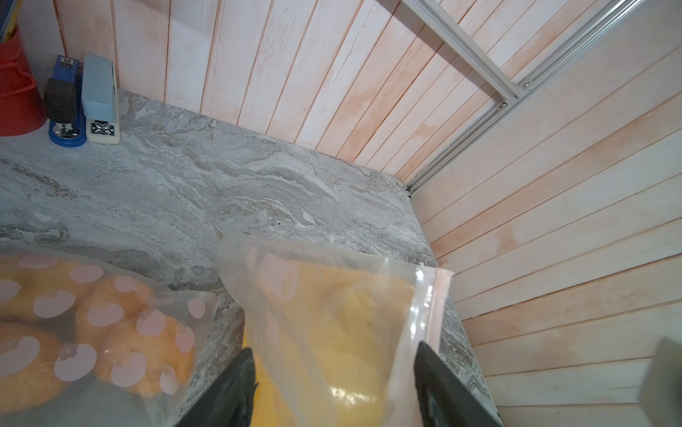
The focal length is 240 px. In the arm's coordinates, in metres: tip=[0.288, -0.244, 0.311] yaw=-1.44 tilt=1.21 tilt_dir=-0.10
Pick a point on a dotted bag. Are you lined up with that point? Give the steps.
Dotted bag: at (92, 333)
Spot straight below the gripper: (208, 401)
Gap right in the picture: about -0.123 m
Gap up in the picture: about 0.038 m
Picture right, in the arm's axes = (cos(yaw), sin(yaw)) = (cos(-1.44), sin(-1.44)) = (0.130, -0.991)
Picture up, in the arm's axes = (-sin(yaw), cos(yaw)) = (0.991, 0.130)
Move = gap right * picture right + gap up * picture up = -0.123 * (0.130, -0.991) + 0.038 * (0.991, 0.130) = (0.022, 0.127) m
Target = tip + move = (0.288, -0.244) + (0.022, 0.127) = (0.310, -0.117) m
Distance to move = sqrt(0.022^2 + 0.127^2) = 0.129 m
Lined up (within 0.02 m)? 0.129 >= 0.02, so no
